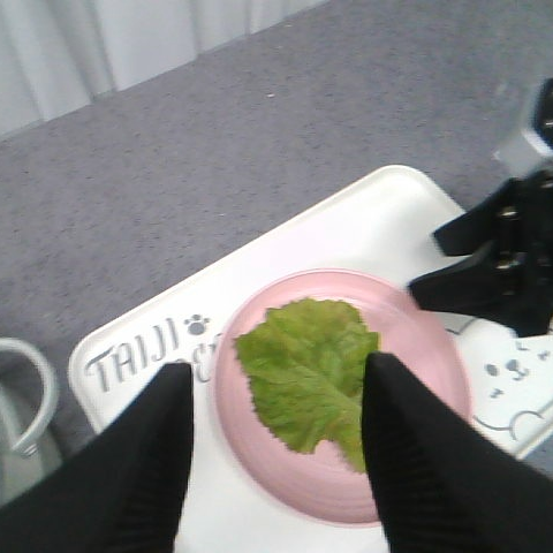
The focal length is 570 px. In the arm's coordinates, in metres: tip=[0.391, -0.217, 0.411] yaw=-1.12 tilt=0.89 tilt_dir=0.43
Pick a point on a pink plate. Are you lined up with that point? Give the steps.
Pink plate: at (315, 483)
Going straight down, the gripper lands at: (251, 522)
Offset right in the image ≈ 0.046 m
Offset up in the image ≈ 0.026 m
Image right, in the arm's axes = (cos(yaw), sin(yaw)) = (cos(-1.12), sin(-1.12)) = (0.436, -0.900)
Image up, in the arm's axes = (-sin(yaw), cos(yaw)) = (0.900, 0.436)
Move = offset right × image right + offset up × image up = 0.046 × (0.436, -0.900) + 0.026 × (0.900, 0.436) = (0.043, -0.030) m
New position = tip + move = (0.391, -0.217) + (0.043, -0.030) = (0.434, -0.247) m
Distance to move = √(0.043² + (-0.030)²) = 0.052 m
Lined up (within 0.02 m)? 0.052 ≥ 0.02, so no
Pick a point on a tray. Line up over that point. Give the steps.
Tray: at (530, 383)
Going straight down, the gripper lands at: (251, 522)
Offset right in the image ≈ 0.223 m
Offset up in the image ≈ 0.102 m
Image right, in the arm's axes = (cos(yaw), sin(yaw)) = (cos(-1.12), sin(-1.12)) = (0.436, -0.900)
Image up, in the arm's axes = (-sin(yaw), cos(yaw)) = (0.900, 0.436)
Move = offset right × image right + offset up × image up = 0.223 × (0.436, -0.900) + 0.102 × (0.900, 0.436) = (0.189, -0.156) m
New position = tip + move = (0.391, -0.217) + (0.189, -0.156) = (0.580, -0.373) m
Distance to move = √(0.189² + (-0.156)²) = 0.245 m
Lined up already (within 0.02 m)? 0.245 ≥ 0.02, so no
